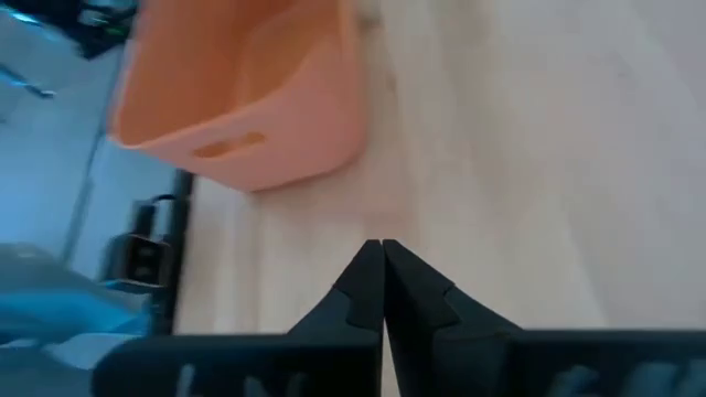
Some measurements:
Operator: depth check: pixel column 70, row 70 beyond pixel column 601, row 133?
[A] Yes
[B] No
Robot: A
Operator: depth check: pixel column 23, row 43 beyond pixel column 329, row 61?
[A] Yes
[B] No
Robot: A
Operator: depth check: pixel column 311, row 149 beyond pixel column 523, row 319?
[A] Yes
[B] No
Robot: A
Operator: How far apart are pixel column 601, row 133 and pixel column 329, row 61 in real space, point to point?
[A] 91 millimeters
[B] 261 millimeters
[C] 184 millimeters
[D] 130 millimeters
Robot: C
